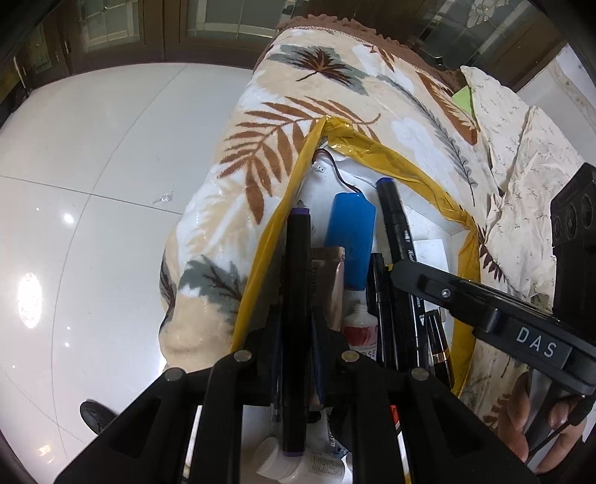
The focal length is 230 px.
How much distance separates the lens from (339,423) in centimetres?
11.8

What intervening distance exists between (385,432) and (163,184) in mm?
709

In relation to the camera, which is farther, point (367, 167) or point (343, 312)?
point (367, 167)

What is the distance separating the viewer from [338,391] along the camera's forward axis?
0.217ft

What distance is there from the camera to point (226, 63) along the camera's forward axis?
0.778 metres

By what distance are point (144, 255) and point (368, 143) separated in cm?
59.0

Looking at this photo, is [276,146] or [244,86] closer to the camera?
[276,146]

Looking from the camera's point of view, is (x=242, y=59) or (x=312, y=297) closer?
(x=312, y=297)

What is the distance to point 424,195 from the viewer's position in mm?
177

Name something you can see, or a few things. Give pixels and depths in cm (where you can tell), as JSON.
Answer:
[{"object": "blue battery pack", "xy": [350, 238], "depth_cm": 14.9}, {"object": "glossy white floor", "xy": [93, 186]}, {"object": "shoe", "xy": [93, 417]}, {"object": "small white bottle", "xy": [360, 331], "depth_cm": 13.5}]

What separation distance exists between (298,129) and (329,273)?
13.7 cm

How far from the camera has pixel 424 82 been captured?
29.9 cm

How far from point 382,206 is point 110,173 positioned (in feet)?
2.587

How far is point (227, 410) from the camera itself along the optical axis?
0.170 ft

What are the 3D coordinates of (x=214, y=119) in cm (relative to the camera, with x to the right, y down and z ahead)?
(-28.8, -46.4, 67.3)

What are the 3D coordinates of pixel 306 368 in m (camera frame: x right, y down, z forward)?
(0.005, 0.060, 0.107)

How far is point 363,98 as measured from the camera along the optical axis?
230 millimetres

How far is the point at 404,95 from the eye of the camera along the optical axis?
26.9 cm
